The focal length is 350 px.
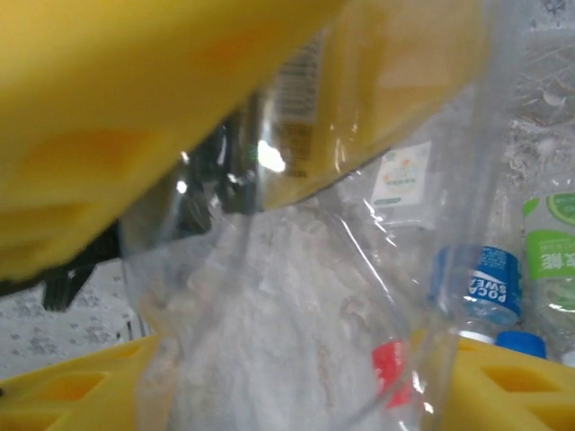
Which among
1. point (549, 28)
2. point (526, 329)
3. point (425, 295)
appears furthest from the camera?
point (549, 28)

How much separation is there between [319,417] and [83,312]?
503mm

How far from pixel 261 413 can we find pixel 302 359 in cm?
7.3

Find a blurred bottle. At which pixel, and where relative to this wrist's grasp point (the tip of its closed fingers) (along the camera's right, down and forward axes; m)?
(296, 296), offset (0.010, 0.069, 0.362)

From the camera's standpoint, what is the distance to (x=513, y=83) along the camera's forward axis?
0.43 meters

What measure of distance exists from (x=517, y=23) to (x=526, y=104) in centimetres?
16.0

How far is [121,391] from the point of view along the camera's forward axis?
0.07 m

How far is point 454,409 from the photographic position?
70 millimetres

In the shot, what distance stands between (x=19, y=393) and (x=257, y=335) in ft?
1.35

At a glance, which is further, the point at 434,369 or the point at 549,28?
the point at 549,28

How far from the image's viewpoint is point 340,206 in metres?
0.51

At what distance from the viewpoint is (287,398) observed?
377 millimetres

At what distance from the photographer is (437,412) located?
78 mm

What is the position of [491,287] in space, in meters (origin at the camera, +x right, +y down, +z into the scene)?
(0.153, 0.054, 0.261)

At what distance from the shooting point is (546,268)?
24.8 centimetres

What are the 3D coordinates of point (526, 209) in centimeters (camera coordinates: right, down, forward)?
(19.6, -0.5, 28.6)

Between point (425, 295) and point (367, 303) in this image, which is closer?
point (425, 295)

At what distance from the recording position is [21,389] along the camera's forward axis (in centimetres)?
6.4
